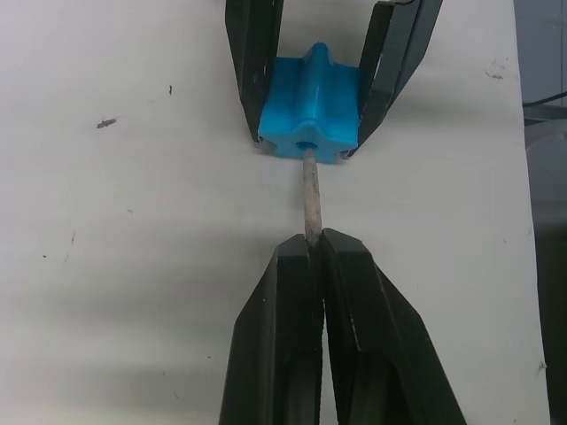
The blue block has a width of 0.029 m.
In this image, the depth of the blue block is roughly 0.107 m.
